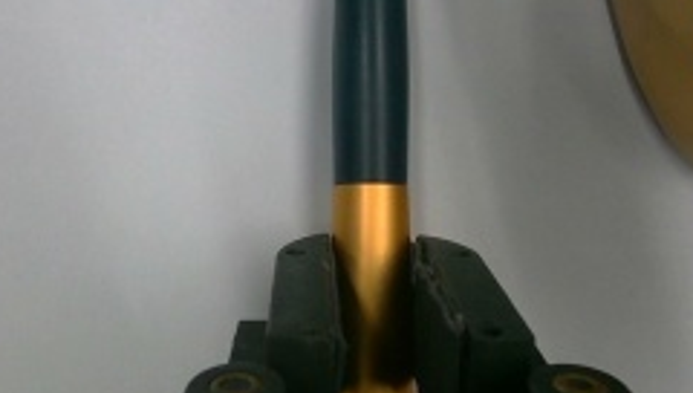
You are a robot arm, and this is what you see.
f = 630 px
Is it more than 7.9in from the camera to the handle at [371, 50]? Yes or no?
no
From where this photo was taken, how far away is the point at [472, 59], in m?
Close to 0.12m.
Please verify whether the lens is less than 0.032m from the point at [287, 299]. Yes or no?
no
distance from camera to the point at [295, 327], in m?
It's 0.07m away.
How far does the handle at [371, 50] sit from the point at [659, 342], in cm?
Best guess: 8cm.
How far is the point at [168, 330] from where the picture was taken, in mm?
109mm, roughly.
